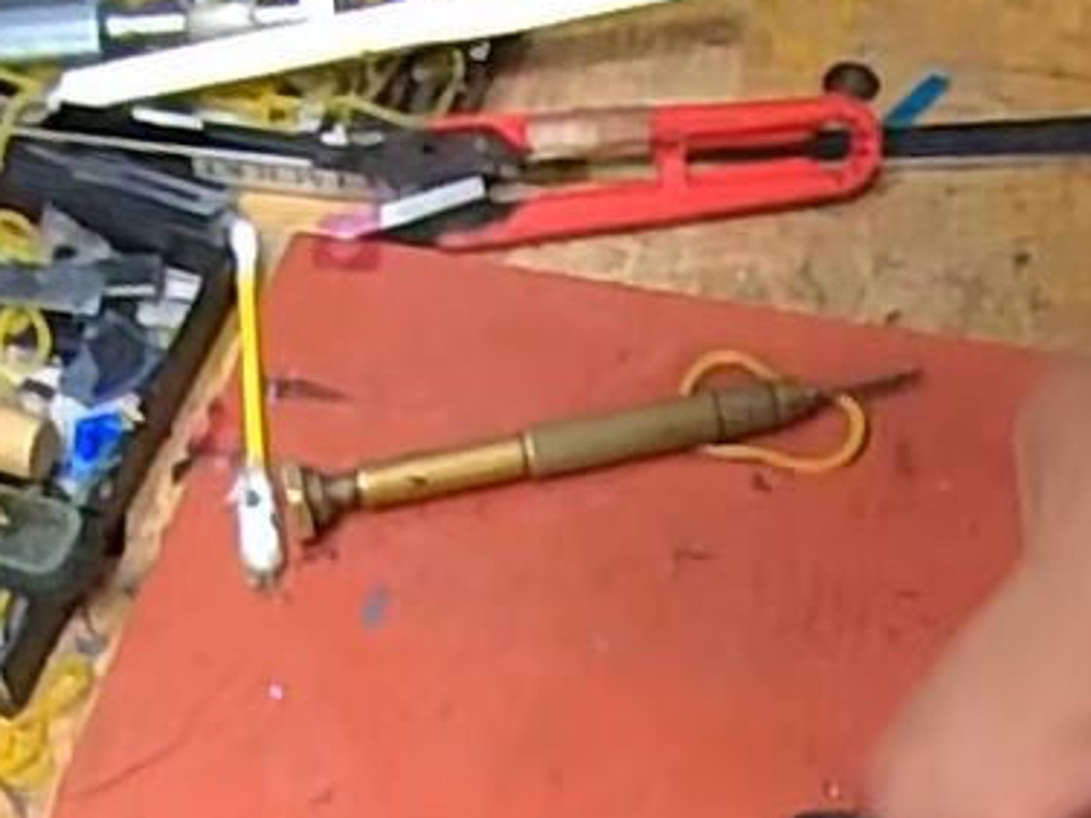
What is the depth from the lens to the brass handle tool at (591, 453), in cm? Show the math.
Edges: (284, 506), (913, 381)
Real size parallel to the image plane ≈ 10.9 cm
Size in pixels = √((913 − 284)² + (506 − 381)²) = 641 px
Focal length ≈ 1780 px
Distance from the camera = focal length × real size ÷ size in pixels = 1780 × 10.9 ÷ 641 = 30.3 cm
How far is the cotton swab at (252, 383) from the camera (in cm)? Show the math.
Edges: (232, 215), (264, 585)
Real size parallel to the image plane ≈ 6.5 cm
Size in pixels = √((264 − 232)² + (585 − 215)²) = 371 px
Distance from the camera = focal length × real size ÷ size in pixels = 1780 × 6.5 ÷ 371 = 31.2 cm
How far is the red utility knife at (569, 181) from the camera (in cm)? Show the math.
Edges: (330, 216), (874, 184)
Real size parallel to the image plane ≈ 10.0 cm
Size in pixels = √((874 − 330)² + (216 − 184)²) = 545 px
Distance from the camera = focal length × real size ÷ size in pixels = 1780 × 10.0 ÷ 545 = 32.7 cm
